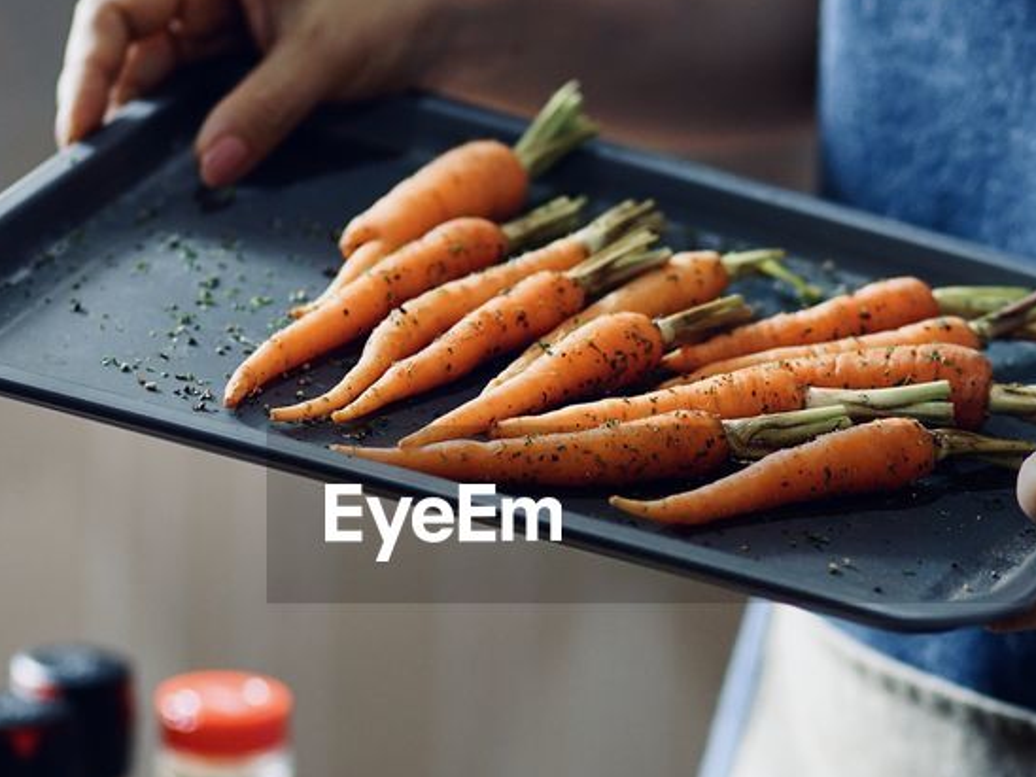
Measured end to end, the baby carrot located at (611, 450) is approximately 13.7 cm.
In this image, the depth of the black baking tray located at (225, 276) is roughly 113.6 cm.
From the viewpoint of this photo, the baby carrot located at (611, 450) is 107.4 cm away.
